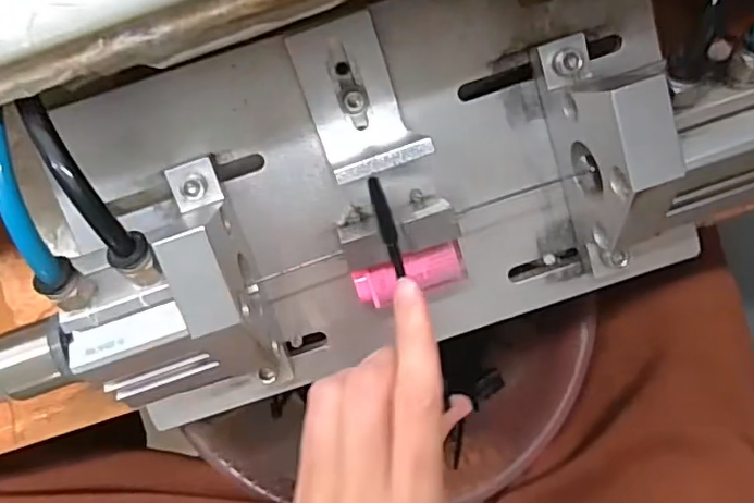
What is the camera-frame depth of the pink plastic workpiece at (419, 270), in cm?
26.8
